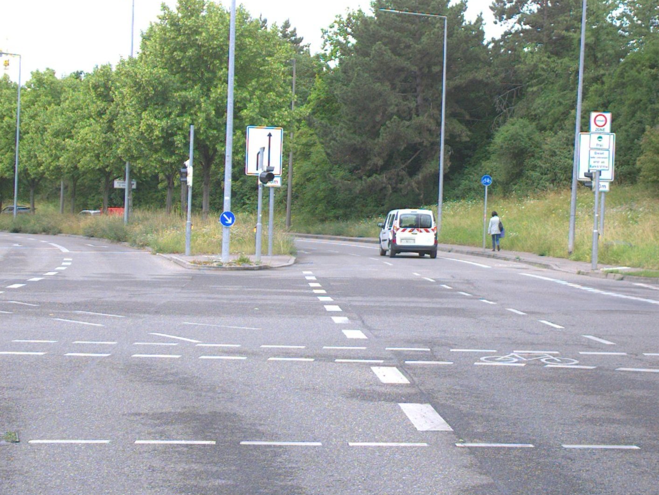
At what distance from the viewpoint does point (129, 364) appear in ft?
50.6

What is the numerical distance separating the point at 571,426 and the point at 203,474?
3.37 m

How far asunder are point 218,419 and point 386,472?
241 cm

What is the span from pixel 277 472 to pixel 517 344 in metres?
9.99

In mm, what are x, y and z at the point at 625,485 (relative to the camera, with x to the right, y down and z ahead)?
(1658, 1328, 9015)

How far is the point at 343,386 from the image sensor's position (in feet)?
45.3

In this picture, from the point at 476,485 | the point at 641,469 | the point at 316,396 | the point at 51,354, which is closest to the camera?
the point at 476,485

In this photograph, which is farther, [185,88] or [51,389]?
[185,88]

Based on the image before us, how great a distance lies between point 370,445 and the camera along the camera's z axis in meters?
10.4

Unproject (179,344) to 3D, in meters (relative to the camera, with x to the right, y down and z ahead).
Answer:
(-1.69, 1.09, 18.01)

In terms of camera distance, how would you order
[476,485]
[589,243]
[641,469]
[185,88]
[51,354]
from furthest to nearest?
[185,88], [589,243], [51,354], [641,469], [476,485]

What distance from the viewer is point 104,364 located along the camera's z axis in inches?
607

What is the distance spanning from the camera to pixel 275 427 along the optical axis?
11.1 m

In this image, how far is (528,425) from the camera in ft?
37.6

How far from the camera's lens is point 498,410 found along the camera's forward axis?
12.4m

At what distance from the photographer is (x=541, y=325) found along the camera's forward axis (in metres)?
22.9

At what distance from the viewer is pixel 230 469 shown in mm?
9453

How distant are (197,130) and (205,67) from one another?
304cm

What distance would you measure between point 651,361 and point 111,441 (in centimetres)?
808

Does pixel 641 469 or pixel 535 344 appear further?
pixel 535 344

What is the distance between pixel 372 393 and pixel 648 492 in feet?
15.3

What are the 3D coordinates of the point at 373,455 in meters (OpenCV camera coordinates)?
(0.27, 1.28, 9.94)

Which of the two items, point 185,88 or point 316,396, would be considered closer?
point 316,396
